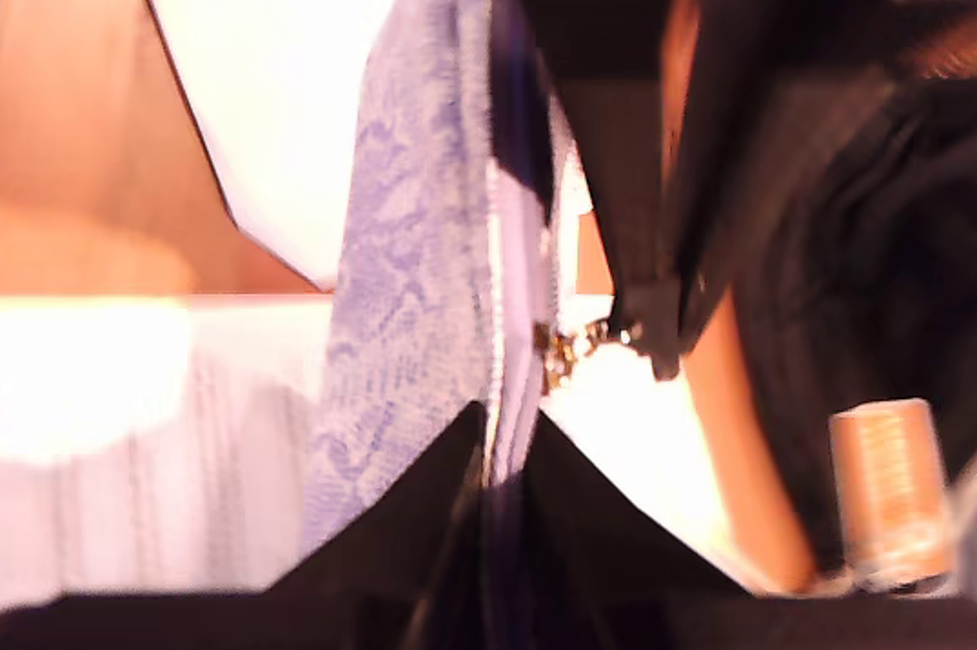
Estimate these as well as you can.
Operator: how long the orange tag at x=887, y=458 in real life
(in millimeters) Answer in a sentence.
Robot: The length of the orange tag at x=887, y=458 is about 95 millimeters.
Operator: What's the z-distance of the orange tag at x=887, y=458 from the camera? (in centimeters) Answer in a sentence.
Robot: The estimated depth of the orange tag at x=887, y=458 from the camera is 44.8 centimeters.
